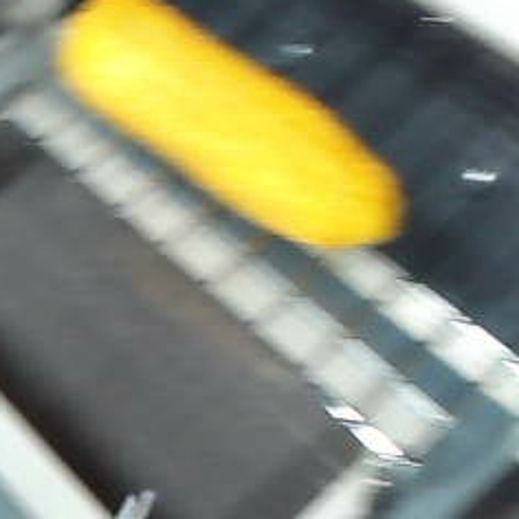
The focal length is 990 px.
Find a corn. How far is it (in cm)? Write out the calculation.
Pixel: (232, 124)
Edge pixels: (69, 16), (394, 233)
Size in the image = √((394 − 69)² + (233 − 16)²) = 391 px
Physical size ≈ 13.8 cm
Depth = focal length × physical size / size in the image = 990 × 13.8 / 391 = 34.9 cm
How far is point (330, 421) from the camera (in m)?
0.39
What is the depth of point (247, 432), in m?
0.40
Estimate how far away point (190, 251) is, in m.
0.43
